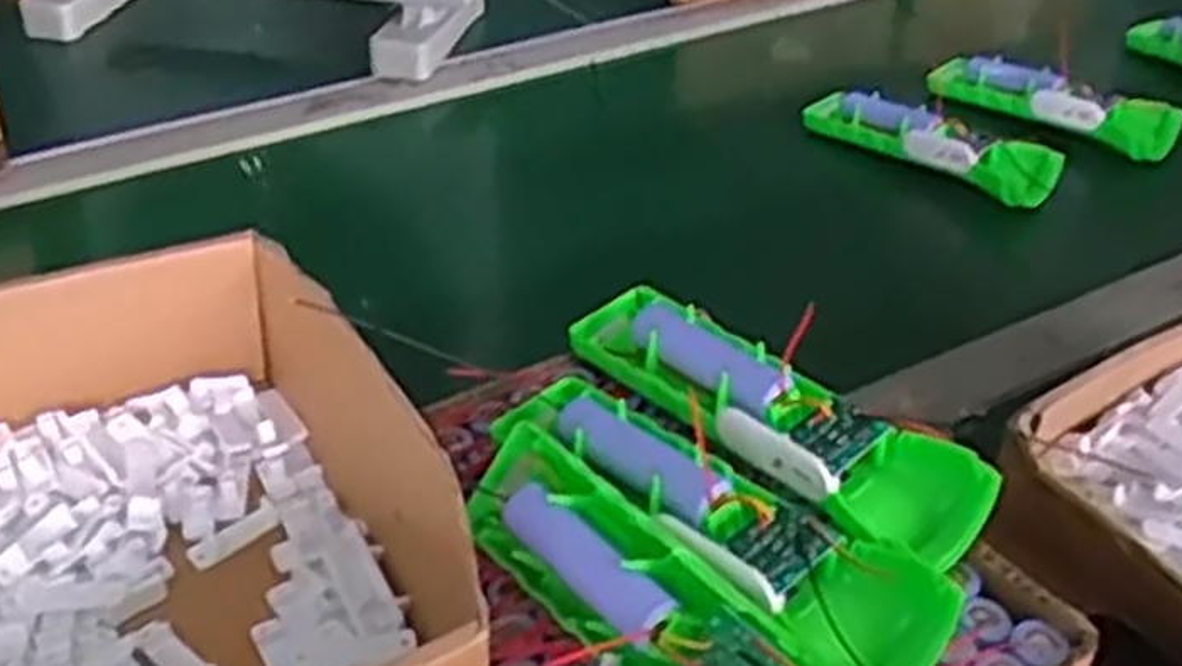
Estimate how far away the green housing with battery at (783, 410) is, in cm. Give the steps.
Endpoints: (581, 320), (982, 530)
Actual span ≈ 16.3 cm
Span in pixels = √((982 − 581)² + (530 − 320)²) = 453 px
Focal length ≈ 1280 px
Distance from the camera = focal length × actual span ÷ span in pixels = 1280 × 16.3 ÷ 453 = 46.1 cm
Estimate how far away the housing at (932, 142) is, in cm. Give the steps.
Endpoints: (806, 105), (1054, 189)
Actual span ≈ 16.7 cm
Span in pixels = √((1054 − 806)² + (189 − 105)²) = 262 px
Distance from the camera = focal length × actual span ÷ span in pixels = 1280 × 16.7 ÷ 262 = 81.6 cm
